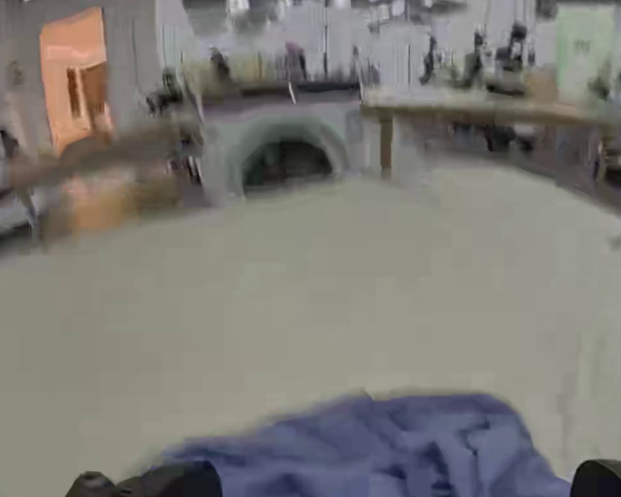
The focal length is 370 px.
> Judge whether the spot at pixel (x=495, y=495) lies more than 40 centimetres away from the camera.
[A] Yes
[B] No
B
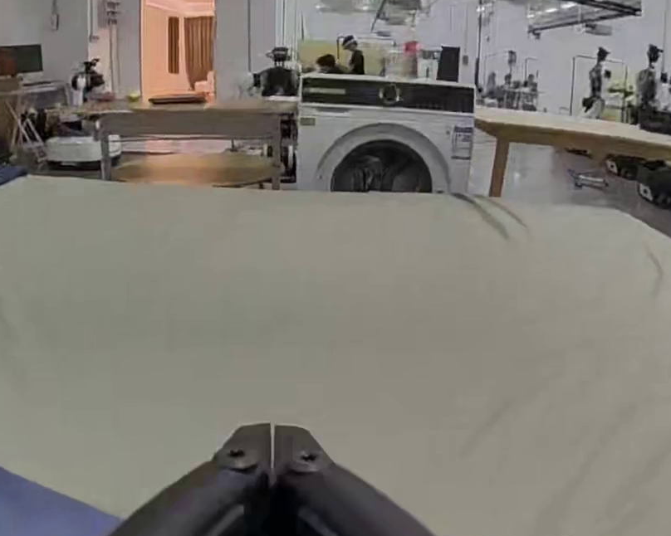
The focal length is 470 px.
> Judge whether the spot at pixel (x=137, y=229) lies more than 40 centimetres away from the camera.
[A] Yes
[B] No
A
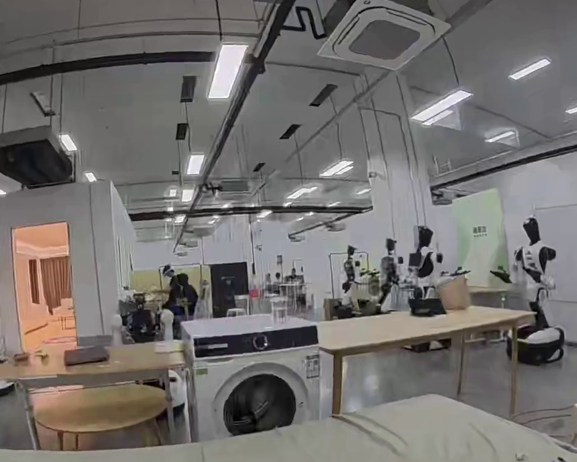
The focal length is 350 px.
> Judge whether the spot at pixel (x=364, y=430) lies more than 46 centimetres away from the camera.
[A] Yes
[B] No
A
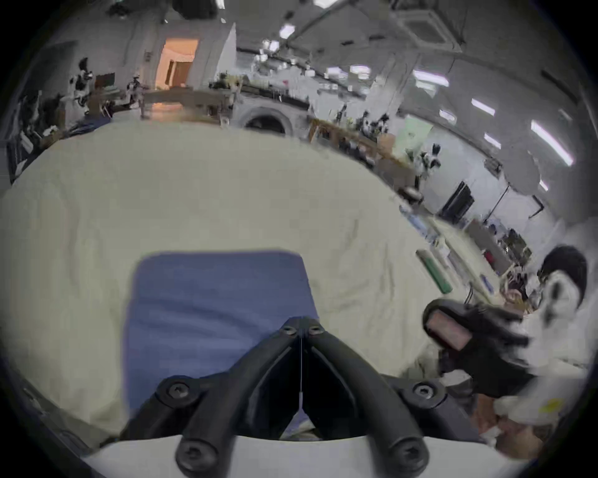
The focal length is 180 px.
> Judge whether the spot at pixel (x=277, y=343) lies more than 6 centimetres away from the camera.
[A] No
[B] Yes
B
